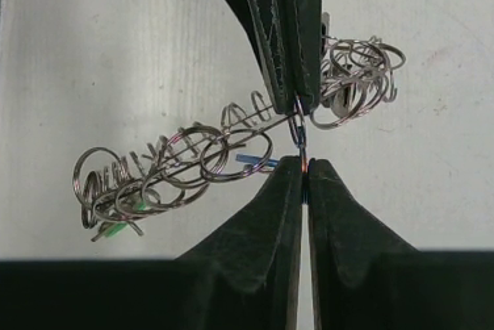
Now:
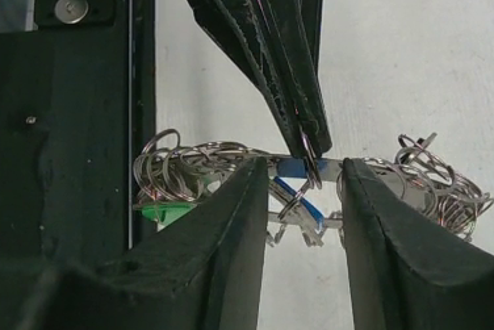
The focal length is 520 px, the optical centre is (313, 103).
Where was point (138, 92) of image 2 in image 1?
out of view
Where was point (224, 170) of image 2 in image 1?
moved
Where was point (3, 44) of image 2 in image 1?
out of view
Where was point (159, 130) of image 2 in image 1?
out of view
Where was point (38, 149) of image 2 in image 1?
out of view
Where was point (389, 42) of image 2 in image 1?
out of view
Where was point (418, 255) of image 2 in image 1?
on the gripper
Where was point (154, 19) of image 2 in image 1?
out of view
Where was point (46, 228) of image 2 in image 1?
out of view
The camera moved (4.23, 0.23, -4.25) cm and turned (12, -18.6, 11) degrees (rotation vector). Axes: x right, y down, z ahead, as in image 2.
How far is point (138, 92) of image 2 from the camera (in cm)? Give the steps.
Same point in image 1: out of view, so can't triangulate
Depth ≈ 45.5 cm
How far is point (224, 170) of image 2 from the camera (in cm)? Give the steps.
Same point in image 1: it moved, so can't triangulate
Depth ≈ 17.6 cm
